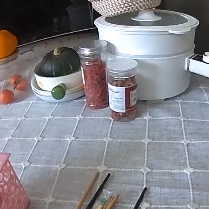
Between the point at (22, 75) and the point at (140, 137), the lens is nearest to the point at (140, 137).
Between the point at (85, 168) and the white pot at (150, 56), the distance is 9.9 inches.
The z-distance from the camera to the point at (78, 22) is 26.6 inches.
